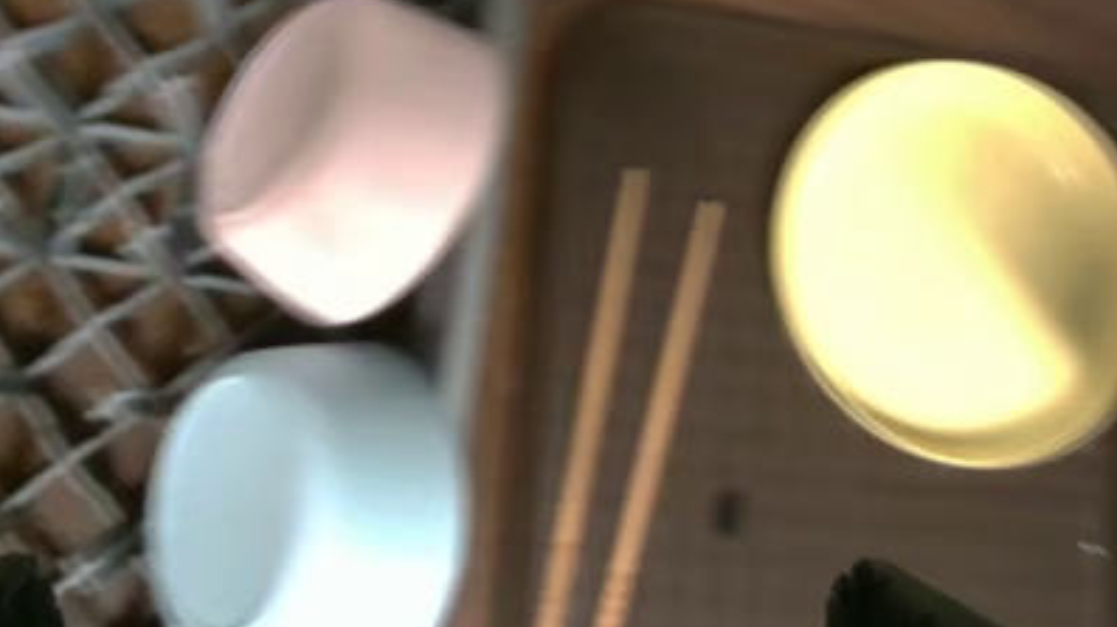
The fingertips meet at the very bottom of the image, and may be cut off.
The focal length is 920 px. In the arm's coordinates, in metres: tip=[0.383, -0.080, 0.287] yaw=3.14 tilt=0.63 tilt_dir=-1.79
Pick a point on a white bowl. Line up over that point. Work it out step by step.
White bowl: at (308, 501)
Spot straight below the gripper: (333, 498)
Error right in the picture ≈ -0.007 m
Error up in the picture ≈ -0.001 m
Picture right, in the arm's axes = (cos(yaw), sin(yaw)) = (cos(3.14), sin(3.14)) = (-1.000, 0.002)
Picture up, in the arm's axes = (-sin(yaw), cos(yaw)) = (-0.002, -1.000)
Move = error right × picture right + error up × picture up = -0.007 × (-1.000, 0.002) + (-0.001) × (-0.002, -1.000) = (0.007, 0.001) m
New position = tip + move = (0.383, -0.080) + (0.007, 0.001) = (0.390, -0.079) m
Length of the move = √(0.007² + 0.001²) = 0.007 m
Lined up before the move (within 0.02 m)? 0.007 < 0.02, so yes
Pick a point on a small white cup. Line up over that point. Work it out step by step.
Small white cup: at (353, 141)
Spot straight below the gripper: (333, 498)
Error right in the picture ≈ 0.003 m
Error up in the picture ≈ 0.104 m
Picture right, in the arm's axes = (cos(yaw), sin(yaw)) = (cos(3.14), sin(3.14)) = (-1.000, 0.002)
Picture up, in the arm's axes = (-sin(yaw), cos(yaw)) = (-0.002, -1.000)
Move = error right × picture right + error up × picture up = 0.003 × (-1.000, 0.002) + 0.104 × (-0.002, -1.000) = (-0.003, -0.104) m
New position = tip + move = (0.383, -0.080) + (-0.003, -0.104) = (0.380, -0.184) m
Length of the move = √((-0.003)² + (-0.104)²) = 0.104 m
Lined up before the move (within 0.02 m)? 0.104 ≥ 0.02, so no
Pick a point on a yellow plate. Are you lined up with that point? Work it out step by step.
Yellow plate: at (966, 268)
Spot straight below the gripper: (333, 498)
Error right in the picture ≈ 0.298 m
Error up in the picture ≈ 0.095 m
Picture right, in the arm's axes = (cos(yaw), sin(yaw)) = (cos(3.14), sin(3.14)) = (-1.000, 0.002)
Picture up, in the arm's axes = (-sin(yaw), cos(yaw)) = (-0.002, -1.000)
Move = error right × picture right + error up × picture up = 0.298 × (-1.000, 0.002) + 0.095 × (-0.002, -1.000) = (-0.298, -0.094) m
New position = tip + move = (0.383, -0.080) + (-0.298, -0.094) = (0.085, -0.174) m
Length of the move = √((-0.298)² + (-0.094)²) = 0.312 m
Lined up (within 0.02 m)? 0.312 ≥ 0.02, so no
